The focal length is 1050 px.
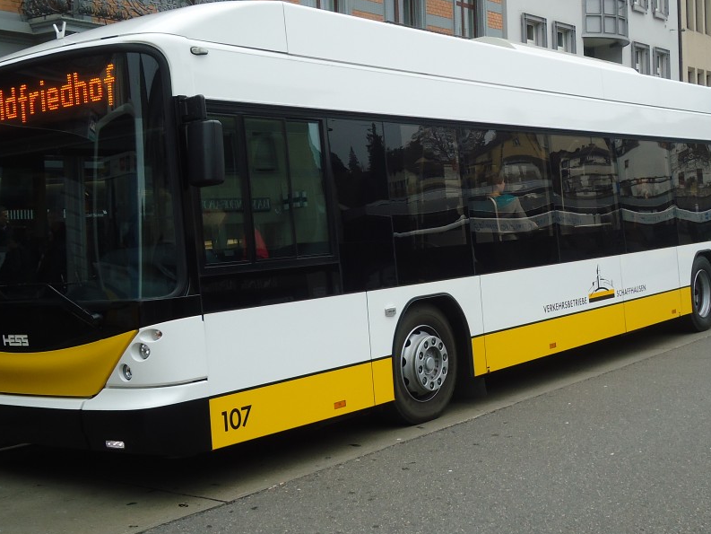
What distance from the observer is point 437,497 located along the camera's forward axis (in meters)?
6.12

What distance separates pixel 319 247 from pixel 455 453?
1.71m

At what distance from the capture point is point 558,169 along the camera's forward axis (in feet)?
33.5

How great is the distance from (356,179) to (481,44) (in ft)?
8.29

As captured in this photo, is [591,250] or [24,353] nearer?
[24,353]

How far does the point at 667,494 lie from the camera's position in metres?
5.85

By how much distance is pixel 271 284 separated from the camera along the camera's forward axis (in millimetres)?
6849

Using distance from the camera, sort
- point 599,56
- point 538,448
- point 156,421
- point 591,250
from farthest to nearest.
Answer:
point 599,56
point 591,250
point 538,448
point 156,421

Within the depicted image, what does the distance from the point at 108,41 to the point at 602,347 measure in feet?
26.7

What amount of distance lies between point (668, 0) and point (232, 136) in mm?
34064

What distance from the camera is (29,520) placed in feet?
20.4

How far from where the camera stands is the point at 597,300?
10738 mm

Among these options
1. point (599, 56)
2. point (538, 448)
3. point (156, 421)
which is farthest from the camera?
point (599, 56)

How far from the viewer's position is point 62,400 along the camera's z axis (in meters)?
6.49

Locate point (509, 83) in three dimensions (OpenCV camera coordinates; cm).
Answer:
(144, -171, 963)

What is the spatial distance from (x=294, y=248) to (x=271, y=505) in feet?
5.70

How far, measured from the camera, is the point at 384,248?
7.86 meters

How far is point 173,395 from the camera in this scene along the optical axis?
6.17m

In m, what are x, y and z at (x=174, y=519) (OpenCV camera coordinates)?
(-1.02, 1.43, 6.08)

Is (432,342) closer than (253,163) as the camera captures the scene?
No

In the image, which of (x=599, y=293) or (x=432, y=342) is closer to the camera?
(x=432, y=342)

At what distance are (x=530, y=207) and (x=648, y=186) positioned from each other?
2.95m

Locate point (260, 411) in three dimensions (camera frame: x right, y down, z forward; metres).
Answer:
(-0.60, 0.91, 6.70)
